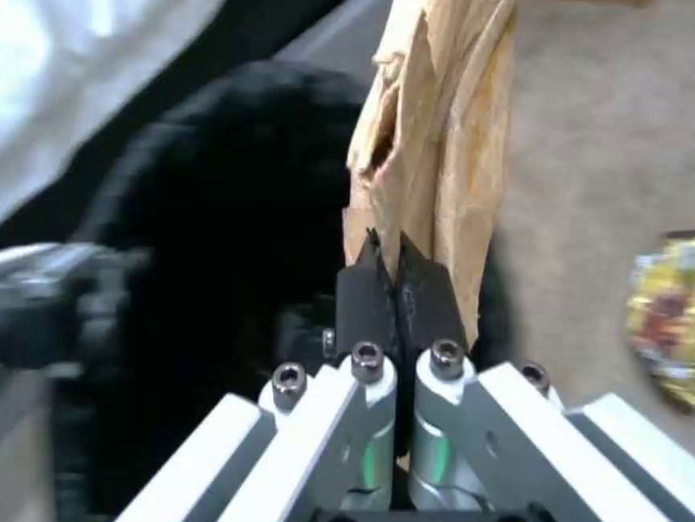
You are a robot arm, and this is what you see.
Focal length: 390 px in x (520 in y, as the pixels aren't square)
Which one is closer to the lens, the spot at (681, 171) or the wrapper seen at (673, 318), in this image? the wrapper seen at (673, 318)
distance camera the scrap seen at (433, 130) approximately 0.140 m
I'm wondering how far the wrapper seen at (673, 318) is from the scrap seen at (433, 130). approximately 0.504 m
